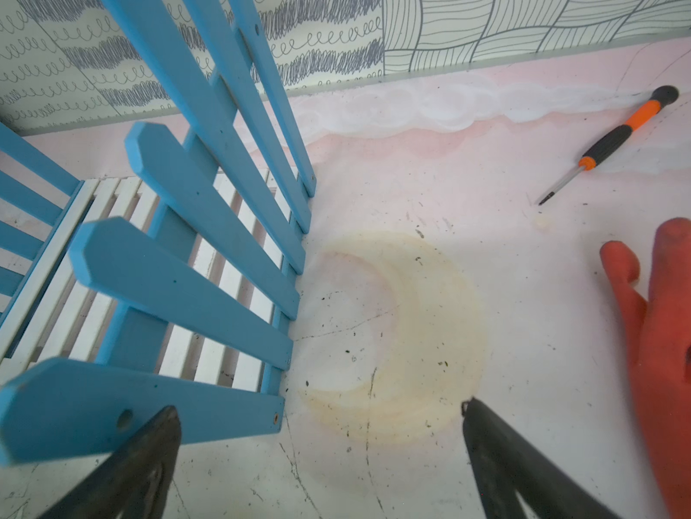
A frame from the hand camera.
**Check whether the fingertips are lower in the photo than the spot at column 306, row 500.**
No.

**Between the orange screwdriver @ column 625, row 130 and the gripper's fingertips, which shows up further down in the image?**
The gripper's fingertips are further down in the image.

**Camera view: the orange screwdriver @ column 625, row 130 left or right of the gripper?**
Hmm, right.

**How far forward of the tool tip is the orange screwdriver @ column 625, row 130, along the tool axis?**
Close to 7.2 inches.

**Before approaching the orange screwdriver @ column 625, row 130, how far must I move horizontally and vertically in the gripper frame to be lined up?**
Move 9.5 inches right and 2.6 inches up.

